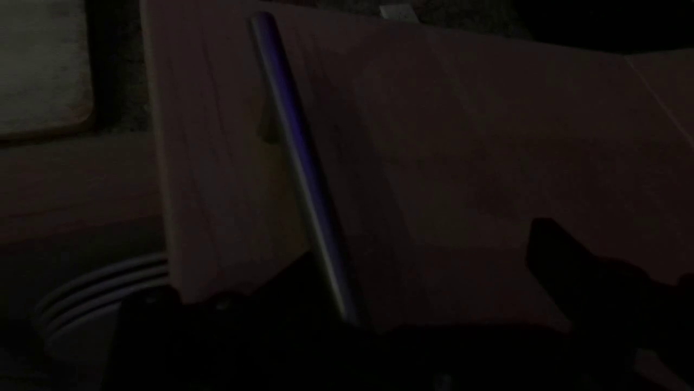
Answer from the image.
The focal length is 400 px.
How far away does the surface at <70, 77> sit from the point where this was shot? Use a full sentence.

The surface at <70, 77> sits 554 mm from the camera.

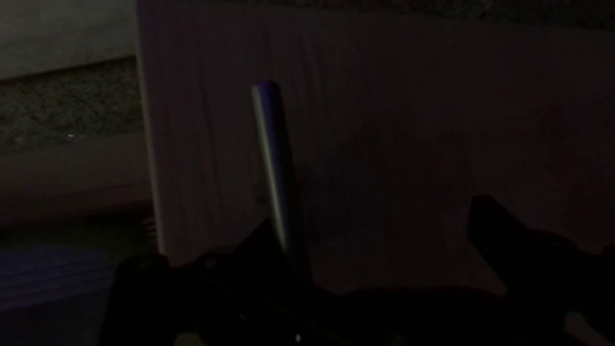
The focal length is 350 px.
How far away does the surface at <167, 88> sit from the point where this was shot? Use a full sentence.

The surface at <167, 88> sits 175 mm from the camera.

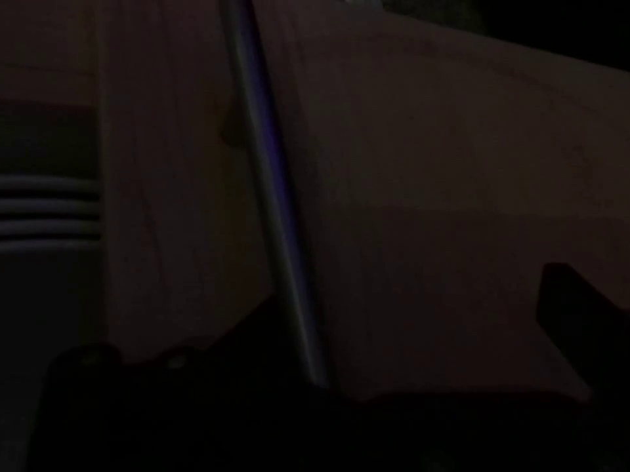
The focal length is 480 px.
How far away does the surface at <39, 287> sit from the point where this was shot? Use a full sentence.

The surface at <39, 287> sits 196 mm from the camera.

